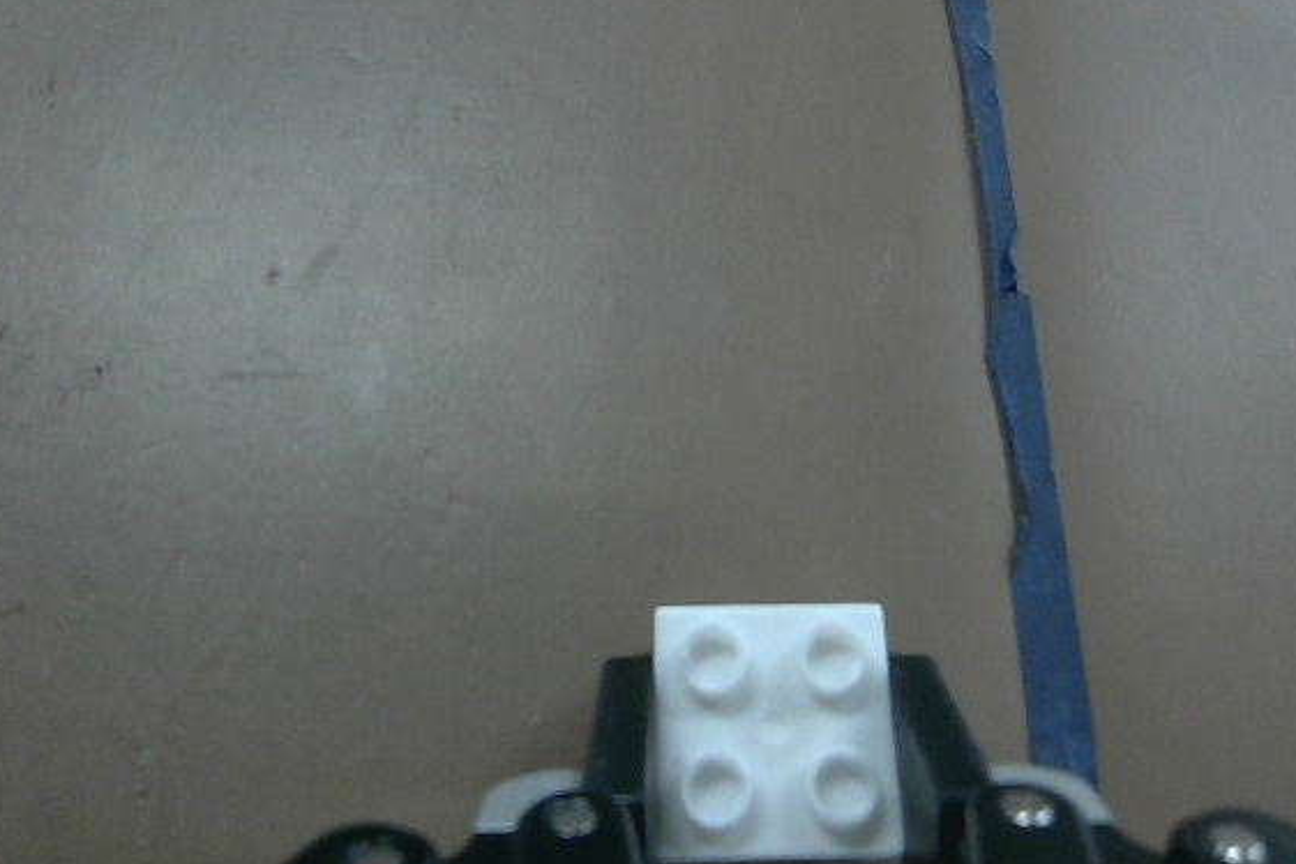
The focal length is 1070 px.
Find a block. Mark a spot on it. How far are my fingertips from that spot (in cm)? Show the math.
Where the fingertips would meet: at (768, 724), depth ~ 16.0 cm
Block: at (769, 729), depth ~ 13.6 cm
Forward = object depth - fingertip depth = 13.6 - 16.0 = -2.4 cm
Right of the fingertips ~ -0.2 cm
Down from the fingertips ~ -0.8 cm
Straight-line distance = sqrt(forward**2 + right**2 + down**2) = sqrt((-2.4)**2 + (-0.2)**2 + (-0.8)**2) = 2.5 cm
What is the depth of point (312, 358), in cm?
18.8
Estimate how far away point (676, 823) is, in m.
0.130
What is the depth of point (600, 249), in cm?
20.1
